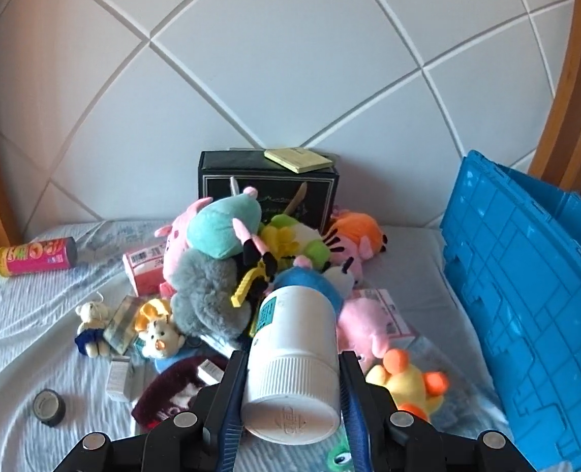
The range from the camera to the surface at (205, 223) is 42.9 cm.
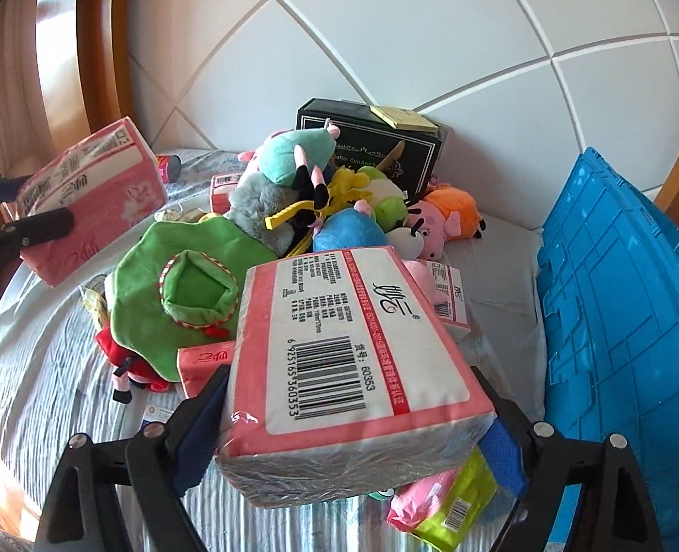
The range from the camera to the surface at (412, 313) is 11.4 cm.
